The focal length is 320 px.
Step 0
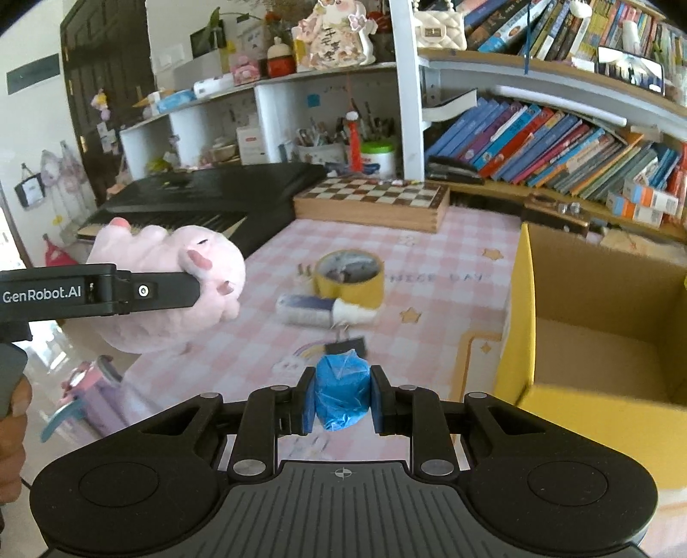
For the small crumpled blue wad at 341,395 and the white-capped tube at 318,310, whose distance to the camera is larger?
the white-capped tube

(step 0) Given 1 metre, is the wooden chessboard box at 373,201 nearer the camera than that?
yes

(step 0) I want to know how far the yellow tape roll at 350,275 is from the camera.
roughly 0.363 metres

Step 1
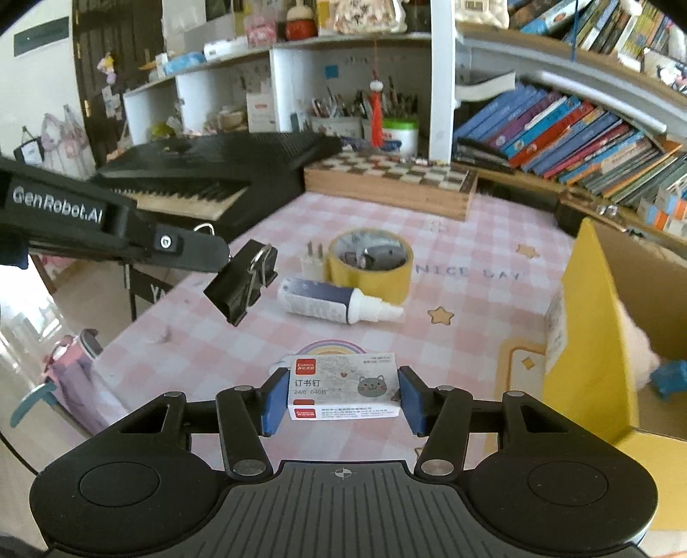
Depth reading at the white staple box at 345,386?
roughly 0.133 metres

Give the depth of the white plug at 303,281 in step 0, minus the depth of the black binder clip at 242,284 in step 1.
0.251 metres

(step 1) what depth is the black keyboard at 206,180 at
roughly 0.598 metres

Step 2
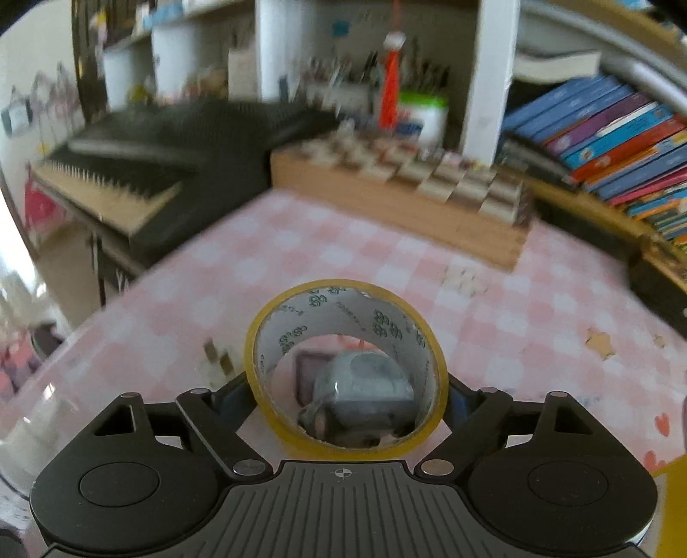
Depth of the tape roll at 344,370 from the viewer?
roughly 0.116 metres

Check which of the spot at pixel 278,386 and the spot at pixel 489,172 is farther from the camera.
the spot at pixel 489,172

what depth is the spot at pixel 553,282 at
roughly 0.266 metres

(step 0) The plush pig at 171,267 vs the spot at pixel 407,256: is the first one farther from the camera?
no

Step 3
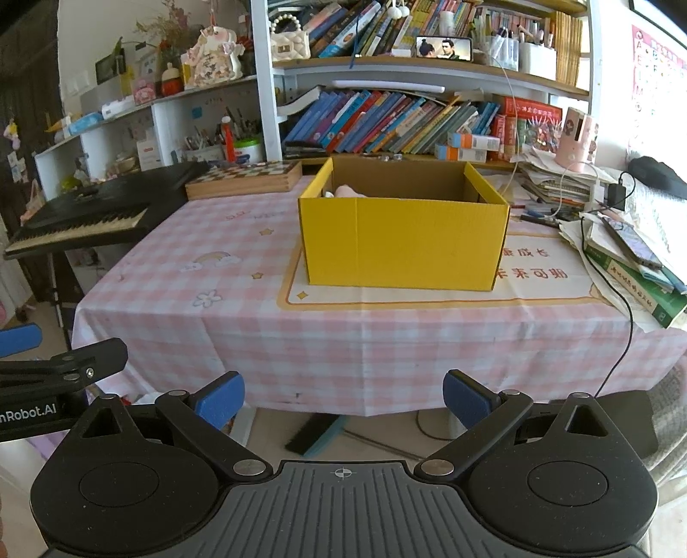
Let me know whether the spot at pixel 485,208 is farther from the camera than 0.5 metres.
no

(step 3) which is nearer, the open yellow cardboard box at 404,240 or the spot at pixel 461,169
the open yellow cardboard box at 404,240

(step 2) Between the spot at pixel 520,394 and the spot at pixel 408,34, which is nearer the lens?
the spot at pixel 520,394

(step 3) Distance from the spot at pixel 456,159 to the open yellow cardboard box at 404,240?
roughly 0.605 metres

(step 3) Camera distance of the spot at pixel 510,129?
roughly 0.768 metres

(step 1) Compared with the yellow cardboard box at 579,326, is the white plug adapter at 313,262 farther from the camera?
yes

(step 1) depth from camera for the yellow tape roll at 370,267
roughly 0.292 metres

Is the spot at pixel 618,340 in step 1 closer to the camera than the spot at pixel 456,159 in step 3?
yes

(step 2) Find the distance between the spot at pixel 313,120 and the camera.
roughly 0.411 metres

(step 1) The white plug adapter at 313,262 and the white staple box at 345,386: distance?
roughly 0.216 metres

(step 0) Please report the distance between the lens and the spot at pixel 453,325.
roughly 0.352 metres

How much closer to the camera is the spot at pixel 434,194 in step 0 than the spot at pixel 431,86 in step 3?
0.160 metres

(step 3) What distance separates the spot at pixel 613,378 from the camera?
roughly 0.374 metres

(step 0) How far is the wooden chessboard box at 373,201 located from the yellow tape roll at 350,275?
roughly 0.246 metres

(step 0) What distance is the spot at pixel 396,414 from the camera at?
roughly 0.089 metres

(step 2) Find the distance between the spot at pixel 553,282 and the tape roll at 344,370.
roughly 0.256 metres

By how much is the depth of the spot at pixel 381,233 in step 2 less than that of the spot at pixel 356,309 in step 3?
0.067 metres

